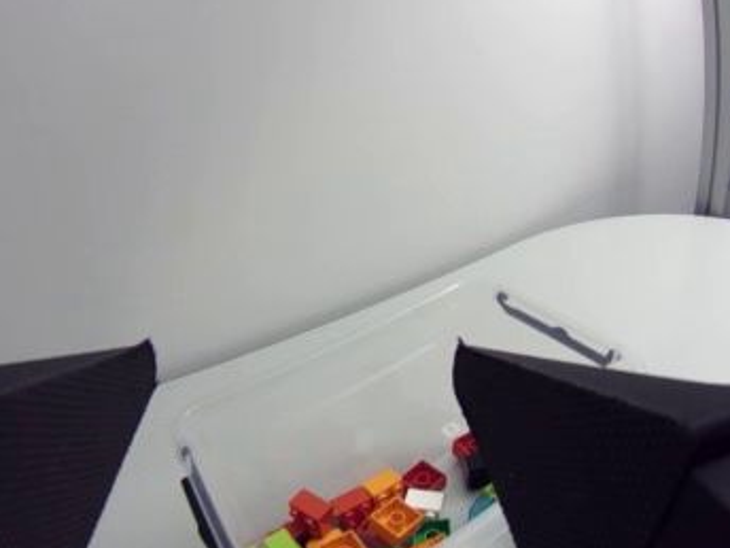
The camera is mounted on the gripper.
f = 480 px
### Along the viewing direction, how far away is the container at pixel x=228, y=442?
321 mm.

### Find the distance between point x=618, y=47 and the camera.
I'd say 834 mm.

### Work out how far point x=15, y=502 is from the camera's viewpoint.
Depth: 49 mm.

### Find the real distance, not the image one, between point x=64, y=264 and point x=109, y=18.
roughly 295 mm

### Not the pixel distance, the real one: how far is point x=582, y=343 from the container at pixel x=228, y=442?
I'd say 268 mm.

### Which is at a greater distance from the camera, point x=109, y=18 or point x=582, y=343?
I'd go with point x=109, y=18.

### is point x=30, y=394 closer than 40 mm to the camera
Yes or no?
No

